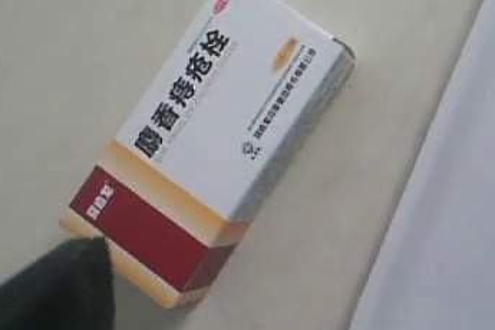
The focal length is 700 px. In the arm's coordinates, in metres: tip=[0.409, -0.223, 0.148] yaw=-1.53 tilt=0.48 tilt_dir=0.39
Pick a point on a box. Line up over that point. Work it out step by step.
Box: pixel (210, 138)
Where the gripper would land: (417, 220)
Error right in the picture ≈ -0.079 m
Error up in the picture ≈ 0.031 m
Picture right, in the arm's axes = (cos(yaw), sin(yaw)) = (cos(-1.53), sin(-1.53)) = (0.041, -0.999)
Picture up, in the arm's axes = (-sin(yaw), cos(yaw)) = (0.999, 0.041)
Move = error right * picture right + error up * picture up = -0.079 * (0.041, -0.999) + 0.031 * (0.999, 0.041) = (0.028, 0.080) m
Target = tip + move = (0.409, -0.223) + (0.028, 0.080) = (0.437, -0.143) m
Distance to move = sqrt(0.028^2 + 0.080^2) = 0.085 m
Already lined up (within 0.02 m)? 0.085 >= 0.02, so no
